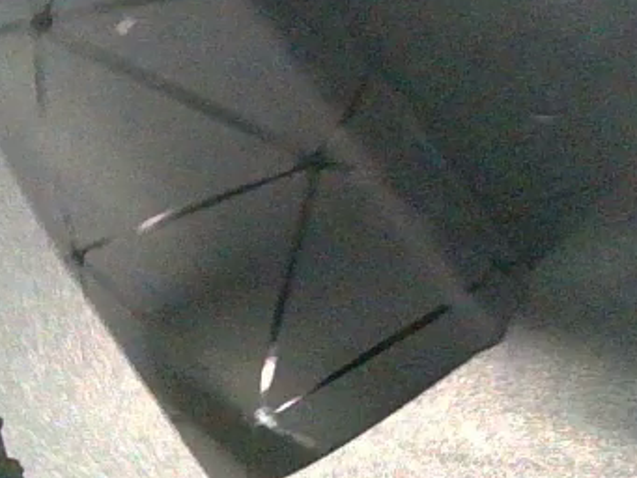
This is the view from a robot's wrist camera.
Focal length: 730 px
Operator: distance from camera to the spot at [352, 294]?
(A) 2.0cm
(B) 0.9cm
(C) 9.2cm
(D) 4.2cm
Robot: C
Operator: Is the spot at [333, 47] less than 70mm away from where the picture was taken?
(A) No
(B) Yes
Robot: A
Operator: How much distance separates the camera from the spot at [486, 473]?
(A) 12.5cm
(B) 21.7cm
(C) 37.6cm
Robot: A
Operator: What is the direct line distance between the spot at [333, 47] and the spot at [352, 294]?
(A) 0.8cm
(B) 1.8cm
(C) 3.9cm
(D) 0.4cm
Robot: C
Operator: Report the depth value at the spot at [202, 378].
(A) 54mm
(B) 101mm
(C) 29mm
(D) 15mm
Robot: B
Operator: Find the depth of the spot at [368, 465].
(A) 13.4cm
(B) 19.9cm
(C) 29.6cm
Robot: A
